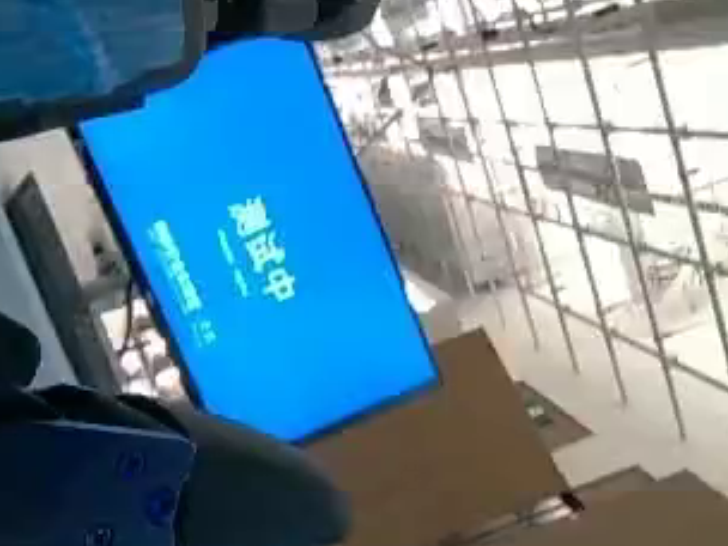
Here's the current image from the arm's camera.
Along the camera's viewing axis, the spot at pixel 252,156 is 128.0 cm out.
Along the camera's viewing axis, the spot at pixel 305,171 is 130.8 cm out.
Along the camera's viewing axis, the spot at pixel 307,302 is 133.2 cm out.
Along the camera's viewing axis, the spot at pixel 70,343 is 116.2 cm out.
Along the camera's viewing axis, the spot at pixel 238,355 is 130.4 cm out.
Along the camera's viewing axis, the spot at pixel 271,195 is 129.5 cm out.
